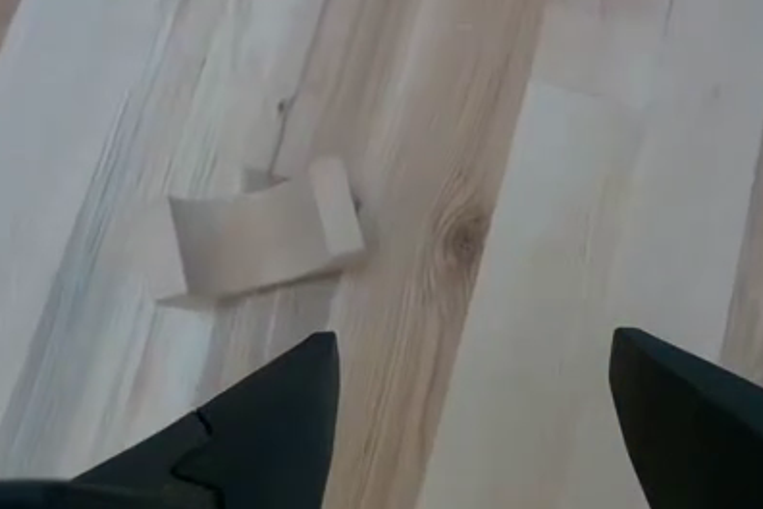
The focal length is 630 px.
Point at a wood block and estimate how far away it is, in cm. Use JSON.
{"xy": [237, 245], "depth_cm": 19.9}
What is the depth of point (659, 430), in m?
0.088
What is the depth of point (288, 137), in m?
0.211
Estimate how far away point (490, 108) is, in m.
0.219
